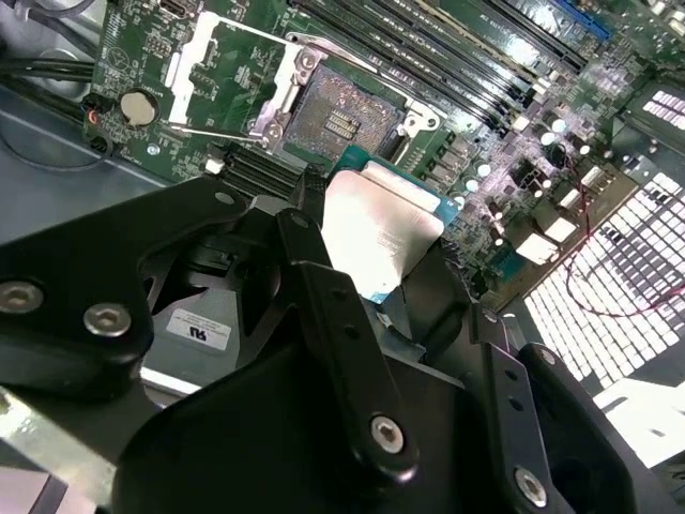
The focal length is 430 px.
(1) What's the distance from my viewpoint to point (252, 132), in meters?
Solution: I'd estimate 0.263m.
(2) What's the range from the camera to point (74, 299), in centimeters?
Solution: Depth: 6.1cm.
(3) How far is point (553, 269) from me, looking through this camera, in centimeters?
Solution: The depth is 28.0cm.
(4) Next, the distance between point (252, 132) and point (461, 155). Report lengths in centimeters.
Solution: Around 13.3cm, point to point.
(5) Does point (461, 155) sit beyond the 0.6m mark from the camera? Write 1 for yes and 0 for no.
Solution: 0
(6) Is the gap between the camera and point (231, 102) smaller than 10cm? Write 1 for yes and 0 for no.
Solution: 0
